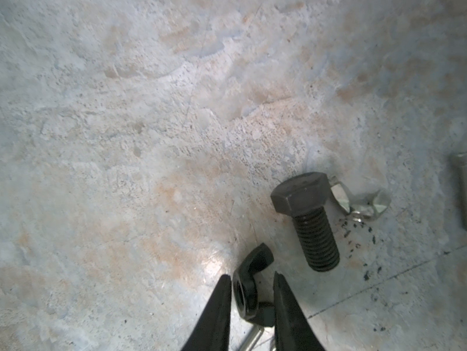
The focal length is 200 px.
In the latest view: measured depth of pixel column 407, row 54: 3.6in
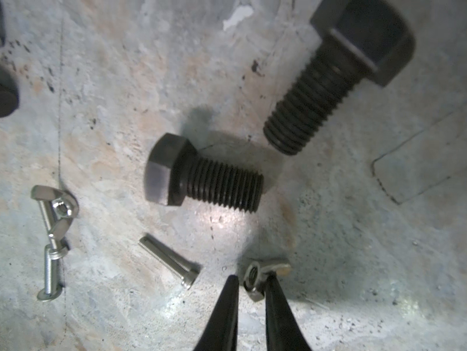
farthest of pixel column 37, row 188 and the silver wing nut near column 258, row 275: pixel column 37, row 188
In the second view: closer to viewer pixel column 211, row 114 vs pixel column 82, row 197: pixel column 211, row 114
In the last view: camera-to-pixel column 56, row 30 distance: 3.6in
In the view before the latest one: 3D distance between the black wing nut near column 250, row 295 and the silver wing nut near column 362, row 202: 2.8in
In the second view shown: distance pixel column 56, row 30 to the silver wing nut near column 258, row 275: 5.4in
